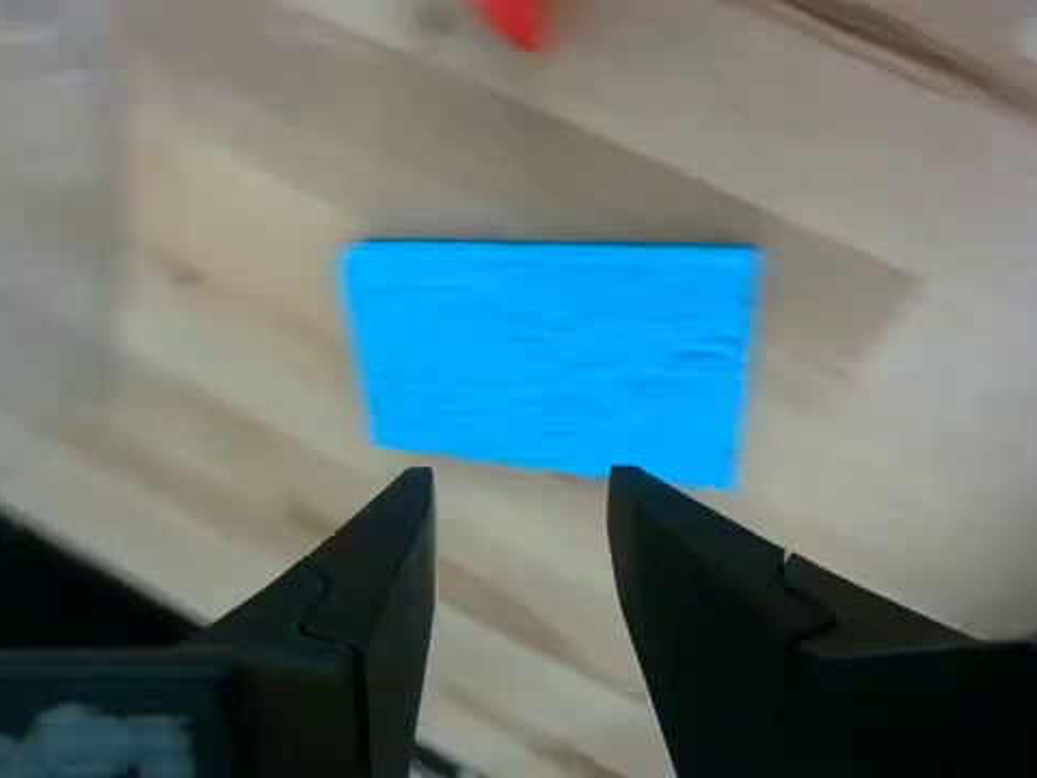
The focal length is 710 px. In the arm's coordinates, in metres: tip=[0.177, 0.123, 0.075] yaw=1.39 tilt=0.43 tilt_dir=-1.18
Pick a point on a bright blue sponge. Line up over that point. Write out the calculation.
Bright blue sponge: pixel (551, 353)
Where the gripper would land: (629, 299)
Error right in the image ≈ -0.018 m
Error up in the image ≈ -0.018 m
Image right, in the arm's axes = (cos(yaw), sin(yaw)) = (cos(1.39), sin(1.39)) = (0.180, 0.984)
Image up, in the arm's axes = (-sin(yaw), cos(yaw)) = (-0.984, 0.180)
Move = error right × image right + error up × image up = -0.018 × (0.180, 0.984) + (-0.018) × (-0.984, 0.180) = (0.014, -0.021) m
Target = tip + move = (0.177, 0.123) + (0.014, -0.021) = (0.191, 0.102) m
Distance to move = √(0.014² + (-0.021)²) = 0.025 m
Lined up before moving (within 0.02 m)? 0.025 ≥ 0.02, so no
